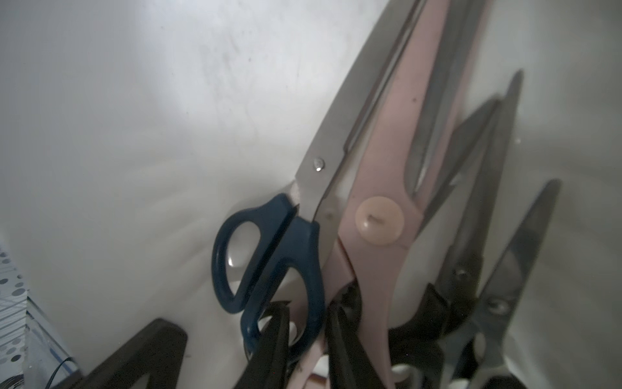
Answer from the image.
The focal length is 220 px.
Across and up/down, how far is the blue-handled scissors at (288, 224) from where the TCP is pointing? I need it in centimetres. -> To line the gripper up with the blue-handled scissors at (288, 224), it should move 0.9 cm left and 3.6 cm up.
